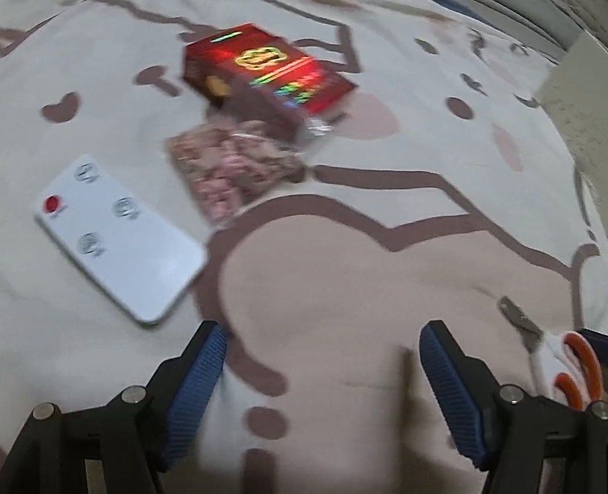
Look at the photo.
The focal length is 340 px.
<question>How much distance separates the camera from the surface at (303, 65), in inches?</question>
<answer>Roughly 6.6 in from the viewpoint.</answer>
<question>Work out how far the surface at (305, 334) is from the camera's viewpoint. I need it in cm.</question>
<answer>Its depth is about 12.3 cm.</answer>
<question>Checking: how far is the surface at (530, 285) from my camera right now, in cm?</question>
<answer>About 16.1 cm.</answer>
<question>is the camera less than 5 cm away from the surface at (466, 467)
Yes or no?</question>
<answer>No.</answer>
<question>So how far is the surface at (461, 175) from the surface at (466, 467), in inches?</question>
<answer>Just about 6.3 in.</answer>
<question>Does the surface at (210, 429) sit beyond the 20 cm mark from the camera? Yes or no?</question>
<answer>No.</answer>
